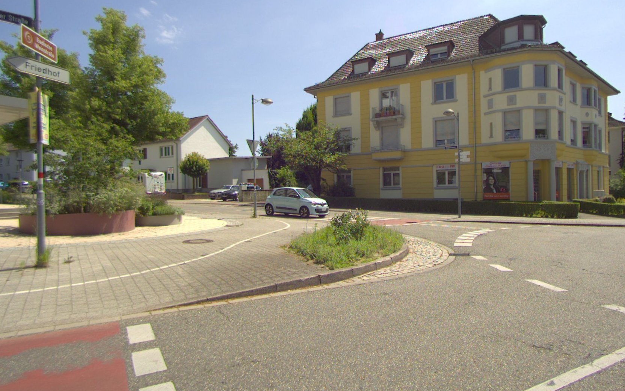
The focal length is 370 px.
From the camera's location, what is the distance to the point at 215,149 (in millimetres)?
50615

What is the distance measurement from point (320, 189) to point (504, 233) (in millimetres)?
20463

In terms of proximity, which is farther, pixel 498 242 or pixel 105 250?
pixel 498 242

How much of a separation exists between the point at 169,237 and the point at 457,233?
9159 mm

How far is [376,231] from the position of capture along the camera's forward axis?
391 inches

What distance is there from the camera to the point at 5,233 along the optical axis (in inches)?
397

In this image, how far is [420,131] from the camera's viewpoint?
2997cm

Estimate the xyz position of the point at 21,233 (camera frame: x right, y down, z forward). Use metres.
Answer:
(-7.61, 0.96, 9.97)

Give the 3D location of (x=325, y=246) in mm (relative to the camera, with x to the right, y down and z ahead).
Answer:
(253, 961, 7220)

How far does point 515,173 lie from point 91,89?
96.6 ft

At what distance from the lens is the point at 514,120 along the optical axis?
25943 millimetres

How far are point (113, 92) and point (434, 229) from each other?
72.9ft

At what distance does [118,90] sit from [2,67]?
72.7ft

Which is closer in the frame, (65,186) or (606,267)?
(606,267)

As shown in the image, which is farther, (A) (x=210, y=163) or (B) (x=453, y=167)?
(A) (x=210, y=163)

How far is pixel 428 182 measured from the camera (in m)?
29.8

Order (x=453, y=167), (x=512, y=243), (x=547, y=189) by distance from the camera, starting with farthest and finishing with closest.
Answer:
(x=453, y=167) > (x=547, y=189) > (x=512, y=243)

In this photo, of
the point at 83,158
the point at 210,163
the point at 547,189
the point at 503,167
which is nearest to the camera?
the point at 83,158

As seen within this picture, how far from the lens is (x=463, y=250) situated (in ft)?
30.9

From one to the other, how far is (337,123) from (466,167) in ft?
35.1

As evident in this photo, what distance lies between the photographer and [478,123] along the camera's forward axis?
27.6m

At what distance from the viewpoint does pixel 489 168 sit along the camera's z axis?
1289 inches

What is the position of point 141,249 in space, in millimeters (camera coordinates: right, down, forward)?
(-3722, 1117, 8202)
